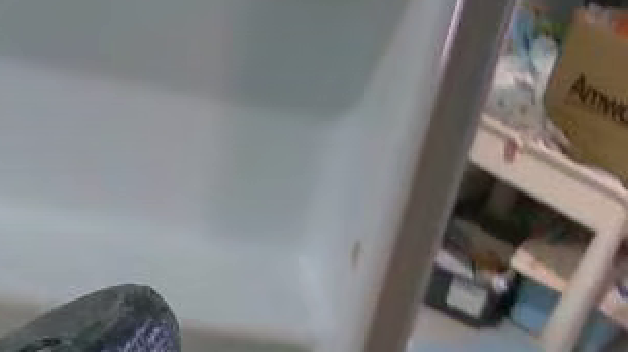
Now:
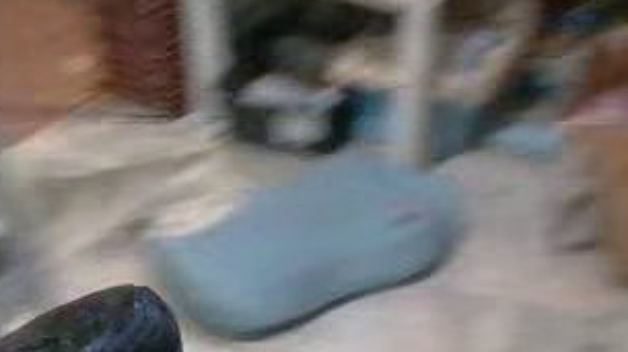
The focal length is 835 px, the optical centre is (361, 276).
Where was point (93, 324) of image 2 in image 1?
on the gripper
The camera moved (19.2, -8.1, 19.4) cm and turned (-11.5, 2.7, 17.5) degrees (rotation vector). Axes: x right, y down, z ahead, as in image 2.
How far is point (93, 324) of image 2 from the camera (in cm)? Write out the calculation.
In image 1: it moves with the camera, so can't triangulate
Depth ≈ 8.3 cm
